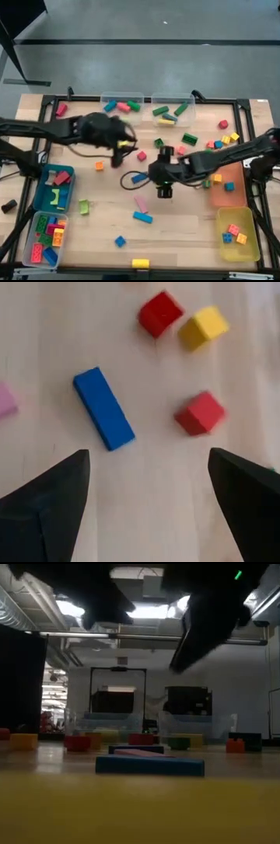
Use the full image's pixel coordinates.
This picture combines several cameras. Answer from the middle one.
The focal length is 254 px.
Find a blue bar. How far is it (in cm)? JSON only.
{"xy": [102, 409], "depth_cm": 21.7}
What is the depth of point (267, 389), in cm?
29.3
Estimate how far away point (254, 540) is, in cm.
7.5
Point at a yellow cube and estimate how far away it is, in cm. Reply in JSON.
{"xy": [204, 326], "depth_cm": 24.5}
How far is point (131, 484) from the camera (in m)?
0.226
